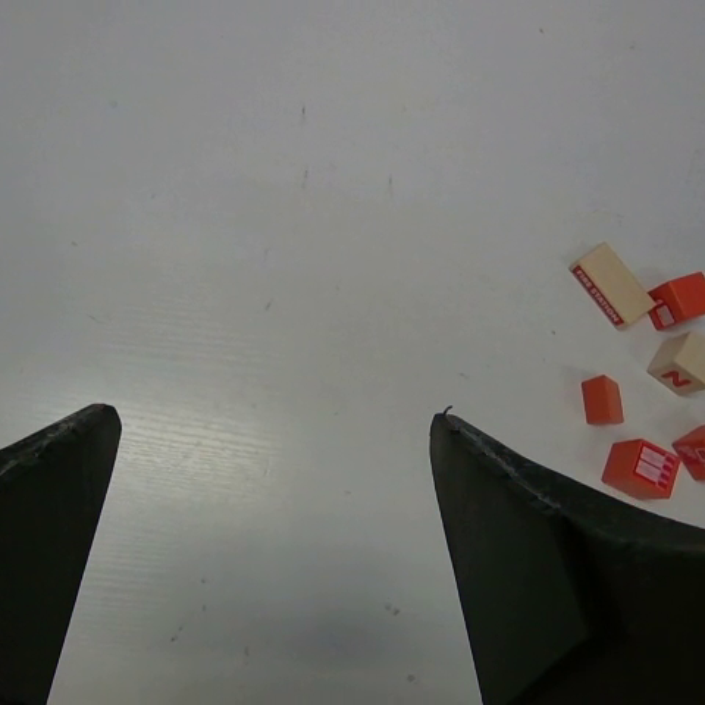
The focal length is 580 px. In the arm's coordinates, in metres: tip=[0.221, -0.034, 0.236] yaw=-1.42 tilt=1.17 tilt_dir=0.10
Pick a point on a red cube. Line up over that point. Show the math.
Red cube: at (686, 297)
Spot straight below the gripper: (243, 484)
Offset right in the image ≈ 0.302 m
Offset up in the image ≈ 0.128 m
Image right, in the arm's axes = (cos(yaw), sin(yaw)) = (cos(-1.42), sin(-1.42)) = (0.150, -0.989)
Image up, in the arm's axes = (-sin(yaw), cos(yaw)) = (0.989, 0.150)
Move = offset right × image right + offset up × image up = 0.302 × (0.150, -0.989) + 0.128 × (0.989, 0.150) = (0.172, -0.279) m
New position = tip + move = (0.221, -0.034) + (0.172, -0.279) = (0.393, -0.313) m
Length of the move = √(0.172² + (-0.279)²) = 0.328 m
Lined up to begin with (within 0.02 m)? 0.328 ≥ 0.02, so no
